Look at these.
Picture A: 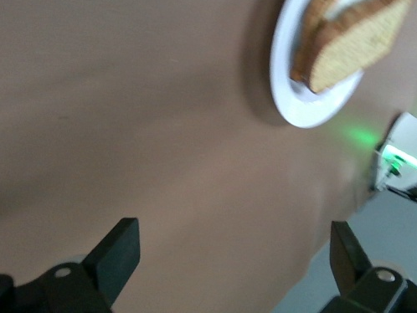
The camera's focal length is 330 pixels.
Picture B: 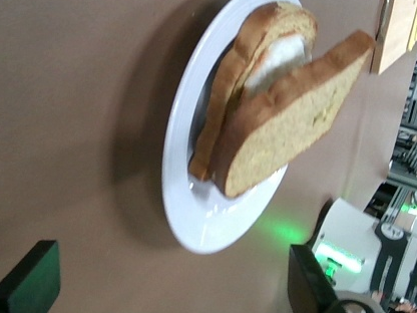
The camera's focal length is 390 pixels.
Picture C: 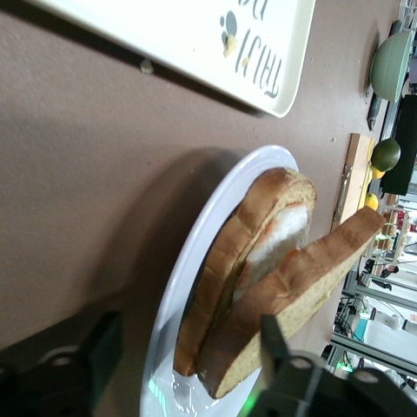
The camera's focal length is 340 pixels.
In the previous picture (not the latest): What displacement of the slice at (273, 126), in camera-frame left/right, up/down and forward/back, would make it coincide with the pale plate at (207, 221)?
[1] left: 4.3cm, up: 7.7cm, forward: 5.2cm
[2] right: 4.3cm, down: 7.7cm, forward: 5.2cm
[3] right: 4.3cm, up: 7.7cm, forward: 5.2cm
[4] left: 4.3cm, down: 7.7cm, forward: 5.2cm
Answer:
[4]
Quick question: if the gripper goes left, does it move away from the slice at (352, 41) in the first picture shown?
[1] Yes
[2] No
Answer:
[1]
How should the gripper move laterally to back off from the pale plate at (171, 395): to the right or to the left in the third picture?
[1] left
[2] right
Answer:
[2]
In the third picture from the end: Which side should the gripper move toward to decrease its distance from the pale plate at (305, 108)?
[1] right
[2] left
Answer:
[1]
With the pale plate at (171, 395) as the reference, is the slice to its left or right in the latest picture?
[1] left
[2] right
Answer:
[2]
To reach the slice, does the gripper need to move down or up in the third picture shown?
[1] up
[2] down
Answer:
[1]
